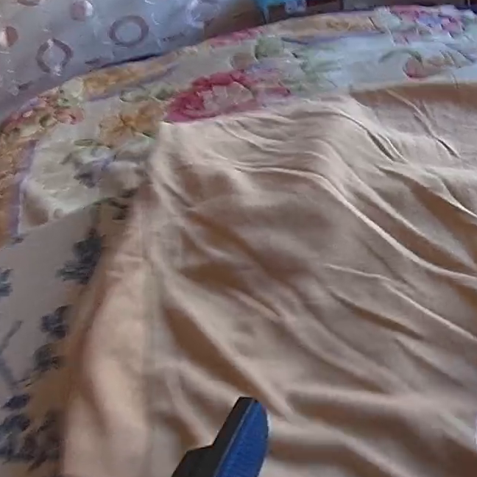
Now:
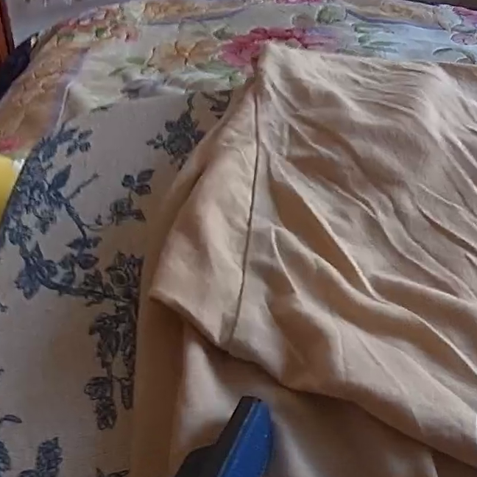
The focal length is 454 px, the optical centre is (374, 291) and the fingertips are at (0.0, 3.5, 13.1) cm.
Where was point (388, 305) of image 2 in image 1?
[308, 427]
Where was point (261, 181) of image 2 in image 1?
[156, 310]
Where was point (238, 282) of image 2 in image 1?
[143, 440]
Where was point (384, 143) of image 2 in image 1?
[281, 225]
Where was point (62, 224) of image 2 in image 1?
out of view
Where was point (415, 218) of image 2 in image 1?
[329, 308]
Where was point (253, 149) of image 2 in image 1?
[142, 272]
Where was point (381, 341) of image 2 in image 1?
[304, 474]
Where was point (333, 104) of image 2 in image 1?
[224, 189]
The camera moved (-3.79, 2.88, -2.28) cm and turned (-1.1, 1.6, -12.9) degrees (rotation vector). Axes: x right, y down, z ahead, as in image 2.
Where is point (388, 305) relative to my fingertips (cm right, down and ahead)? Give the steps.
Same point in image 1: (308, 427)
Lens distortion: small
Corrected for the turn = (308, 427) rotated by (1.1, -1.6, 12.9) degrees = (268, 399)
Parallax in x = 268 - 388 = -120 px
Pixels from centre = 268 - 374 = -106 px
Depth = (focal length · move right - pixels from centre · move ahead) / parallax = (454 · (-3.79) - (-106) · (-2.28)) / (-120) = (-1720.66 - 241.68) / (-120) = -1962.34 / (-120) = 16.4 cm
Right of the camera = (x - centre x) · depth / focal length = (388 - 374) · 16.4 / 454 = 0.5 cm
Down from the camera = (y - centre y) · depth / focal length = (305 - 291) · 16.4 / 454 = 0.5 cm
From the fingertips = (right, down, depth) - fingertips = (0.5, 0.5, 16.4) - (0.0, 3.5, 13.1) = (0.5, -3.0, 3.3) cm
Would closing now pinch that exact spot? no
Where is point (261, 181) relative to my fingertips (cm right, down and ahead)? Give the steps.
Same point in image 1: (156, 310)
Lens distortion: too large to triangulate
Estimated depth ≈ 17.0 cm
Right of the camera ≈ -4.4 cm
Down from the camera ≈ -4.3 cm
From the fingertips = (right, down, depth) - fingertips = (-4.4, -4.3, 17.0) - (0.0, 3.5, 13.1) = (-4.4, -7.8, 3.9) cm
Would closing now pinch that exact spot? no
